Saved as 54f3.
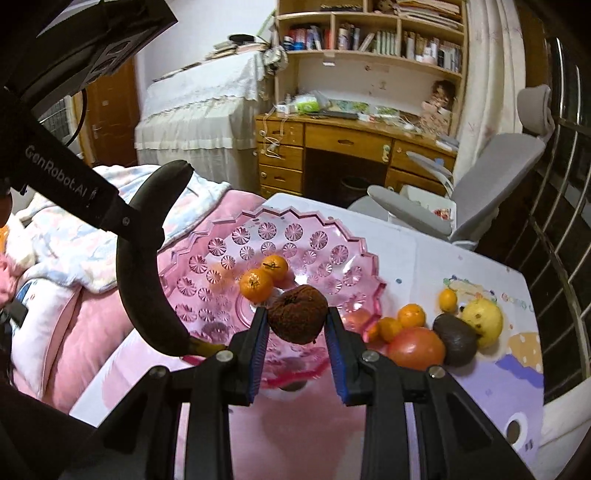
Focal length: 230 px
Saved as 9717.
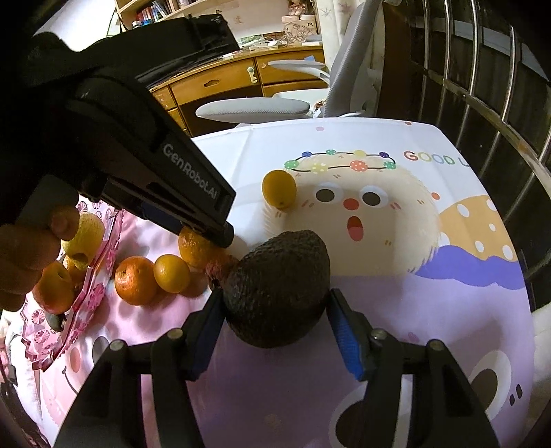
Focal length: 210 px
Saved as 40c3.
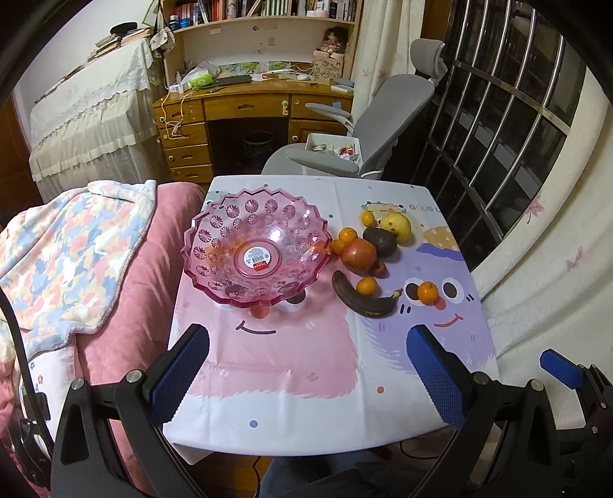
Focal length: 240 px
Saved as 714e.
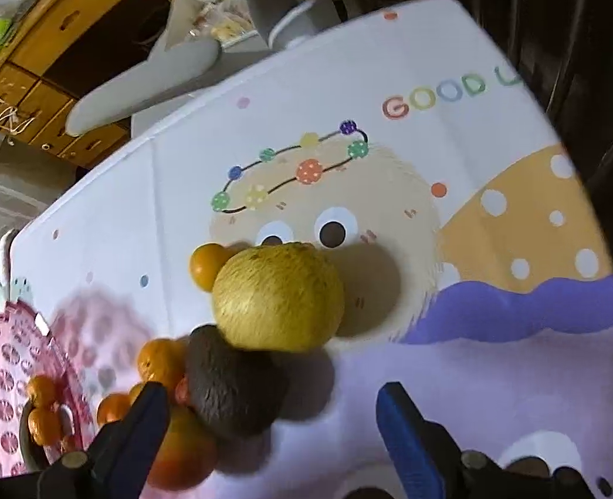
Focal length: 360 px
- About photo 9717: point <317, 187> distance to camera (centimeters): 20
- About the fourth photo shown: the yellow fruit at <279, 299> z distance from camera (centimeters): 17
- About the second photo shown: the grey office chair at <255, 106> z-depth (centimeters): 33
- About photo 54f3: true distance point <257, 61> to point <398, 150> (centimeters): 104
